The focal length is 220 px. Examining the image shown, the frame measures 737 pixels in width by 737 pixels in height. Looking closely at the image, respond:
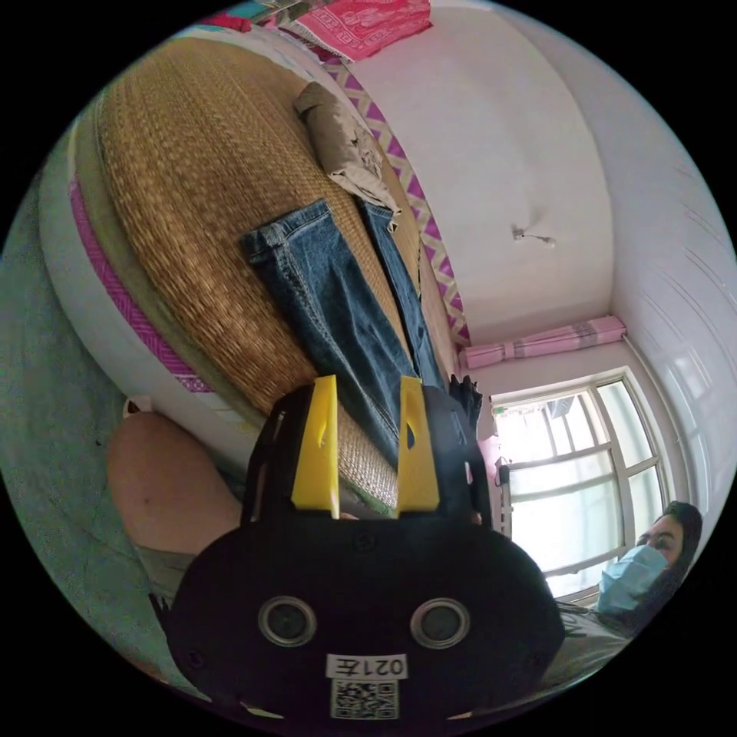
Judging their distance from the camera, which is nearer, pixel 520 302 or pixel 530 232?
pixel 530 232

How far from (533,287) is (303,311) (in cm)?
432.4

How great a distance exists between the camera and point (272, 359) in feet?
0.97

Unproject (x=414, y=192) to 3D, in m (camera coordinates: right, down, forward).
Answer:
(0.640, -2.728, 2.501)

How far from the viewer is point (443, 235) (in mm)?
2926

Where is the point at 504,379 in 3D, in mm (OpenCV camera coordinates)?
(2444, 71, 3551)

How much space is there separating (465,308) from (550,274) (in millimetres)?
1748

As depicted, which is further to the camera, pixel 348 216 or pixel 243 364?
pixel 348 216

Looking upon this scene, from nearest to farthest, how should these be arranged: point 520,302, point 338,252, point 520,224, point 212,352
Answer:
point 212,352 → point 338,252 → point 520,224 → point 520,302

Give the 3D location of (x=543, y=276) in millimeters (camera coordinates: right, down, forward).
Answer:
(3013, -1731, 2836)

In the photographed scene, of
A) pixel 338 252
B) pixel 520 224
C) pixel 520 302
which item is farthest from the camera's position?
pixel 520 302

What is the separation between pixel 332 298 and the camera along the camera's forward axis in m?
0.44

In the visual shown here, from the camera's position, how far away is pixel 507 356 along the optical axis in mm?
3680

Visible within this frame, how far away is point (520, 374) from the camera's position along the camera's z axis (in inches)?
135.06

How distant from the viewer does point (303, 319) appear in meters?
0.33

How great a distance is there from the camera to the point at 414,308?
114.7 centimetres

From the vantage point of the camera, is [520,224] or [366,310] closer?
[366,310]

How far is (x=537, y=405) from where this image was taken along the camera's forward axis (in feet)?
10.23

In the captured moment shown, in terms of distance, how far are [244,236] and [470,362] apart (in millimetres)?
4264

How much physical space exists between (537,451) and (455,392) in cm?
223.5

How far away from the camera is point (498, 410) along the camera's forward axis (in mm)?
3353

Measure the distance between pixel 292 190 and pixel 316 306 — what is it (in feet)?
1.05

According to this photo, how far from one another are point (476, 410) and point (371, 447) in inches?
61.39
